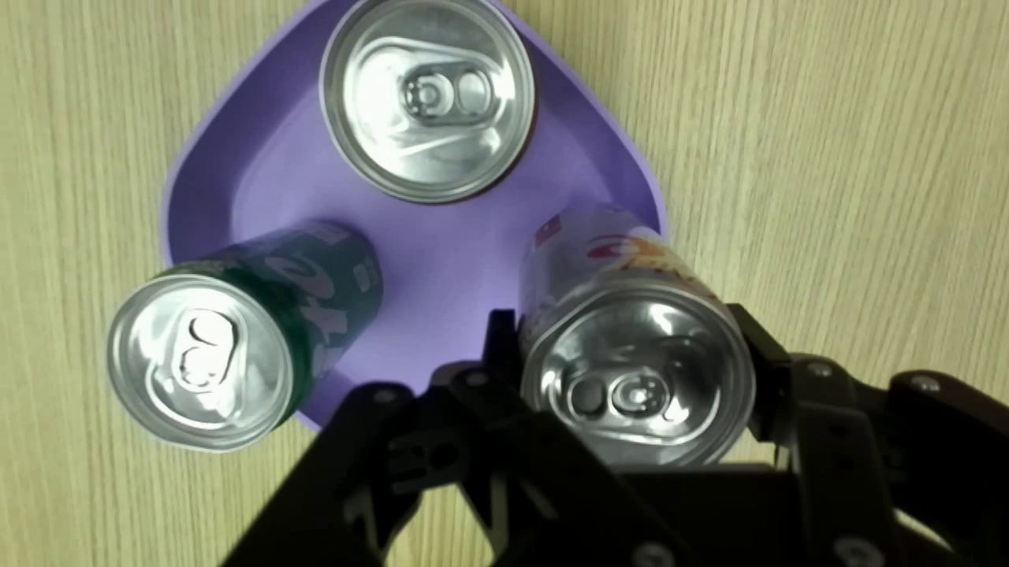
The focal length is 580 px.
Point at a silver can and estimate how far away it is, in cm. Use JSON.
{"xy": [426, 77], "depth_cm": 14.9}
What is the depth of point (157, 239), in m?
0.27
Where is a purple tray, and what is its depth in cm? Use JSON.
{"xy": [261, 176], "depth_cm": 25.8}
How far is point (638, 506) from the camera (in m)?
0.08
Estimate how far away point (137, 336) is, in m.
0.16
